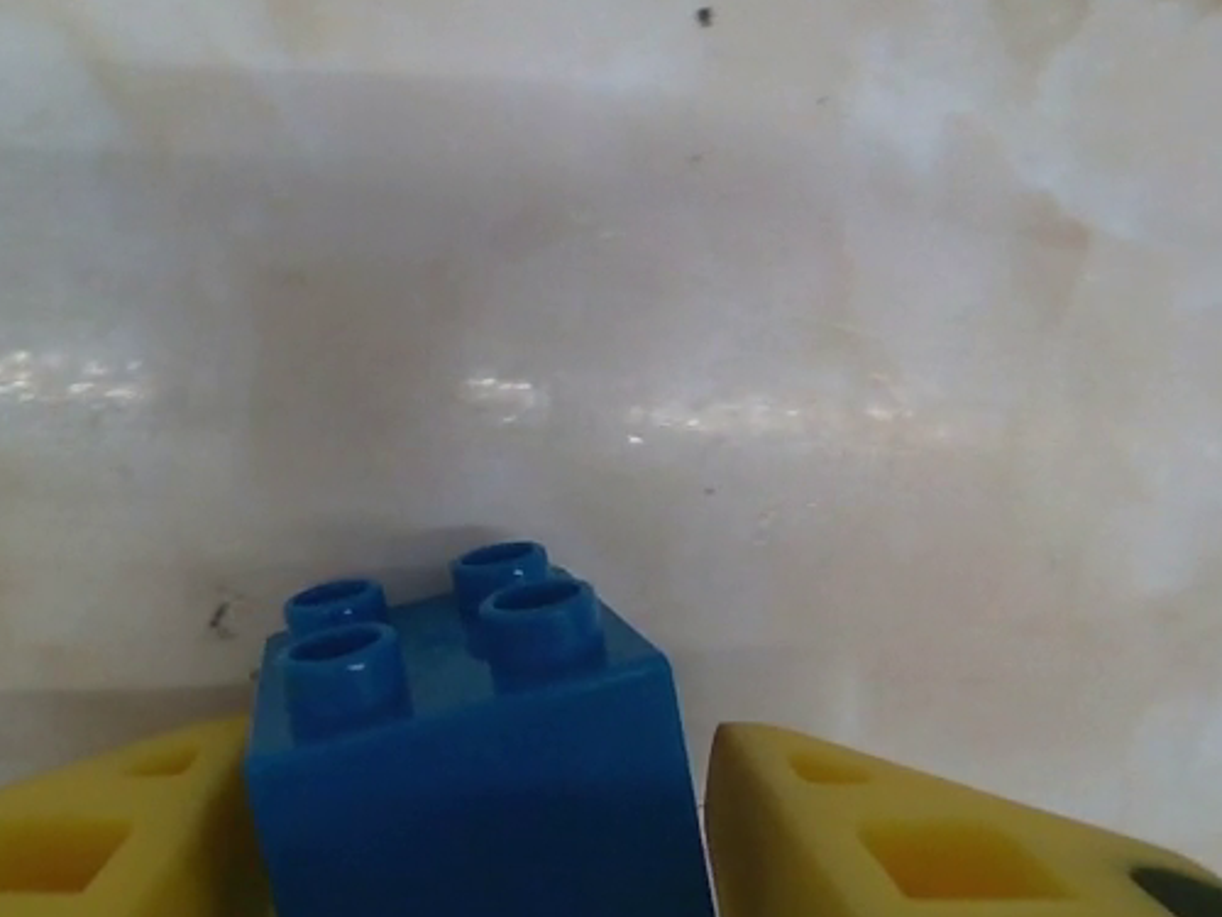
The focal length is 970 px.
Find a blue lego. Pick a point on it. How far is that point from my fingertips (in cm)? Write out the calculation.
Where the fingertips would meet: at (495, 767), depth ≈ 9.4 cm
Blue lego: at (468, 764), depth ≈ 7.0 cm
Forward = object depth − fingertip depth = 7.0 − 9.4 = -2.4 cm
Right of the fingertips ≈ -0.2 cm
Down from the fingertips ≈ -0.9 cm
Distance = √(forward² + right² + down²) = √((-2.4)² + (-0.2)² + (-0.9)²) = 2.6 cm
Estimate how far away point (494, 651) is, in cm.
7.5
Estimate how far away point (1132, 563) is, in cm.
11.4
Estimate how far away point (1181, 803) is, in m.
0.117
